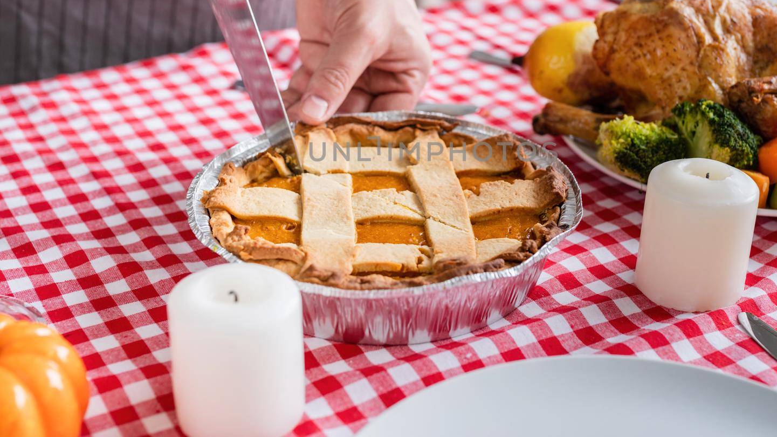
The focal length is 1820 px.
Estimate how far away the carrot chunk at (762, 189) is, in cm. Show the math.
Opposite edges: (746, 170), (763, 208)
Real size ≈ 2.6 cm
Apparent size = √((763 - 746)² + (208 - 170)²) = 42 px
Distance from the camera = focal length · real size / apparent size = 1820 · 2.6 / 42 = 112.7 cm
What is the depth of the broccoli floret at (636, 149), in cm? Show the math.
Opposite edges: (597, 149), (687, 149)
Real size ≈ 5.6 cm
Apparent size = 687 - 597 = 90 px
Distance from the camera = focal length · real size / apparent size = 1820 · 5.6 / 90 = 113.2 cm
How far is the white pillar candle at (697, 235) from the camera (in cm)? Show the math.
Opposite edges: (697, 158), (697, 312)
Real size ≈ 8.7 cm
Apparent size = 312 - 158 = 154 px
Distance from the camera = focal length · real size / apparent size = 1820 · 8.7 / 154 = 102.8 cm
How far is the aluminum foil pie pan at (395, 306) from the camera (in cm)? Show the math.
Opposite edges: (187, 216), (582, 216)
Real size ≈ 21.8 cm
Apparent size = 582 - 187 = 395 px
Distance from the camera = focal length · real size / apparent size = 1820 · 21.8 / 395 = 100.4 cm
